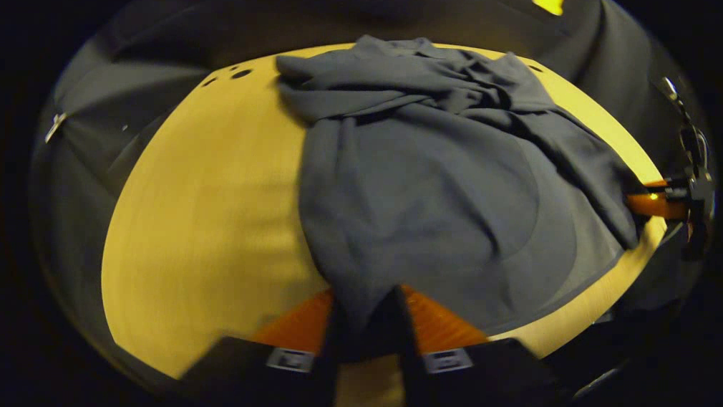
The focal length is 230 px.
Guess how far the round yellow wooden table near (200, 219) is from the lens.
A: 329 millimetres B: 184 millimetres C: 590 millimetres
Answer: B
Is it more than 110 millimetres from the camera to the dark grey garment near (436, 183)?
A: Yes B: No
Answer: A
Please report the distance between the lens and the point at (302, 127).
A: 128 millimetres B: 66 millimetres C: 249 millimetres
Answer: C
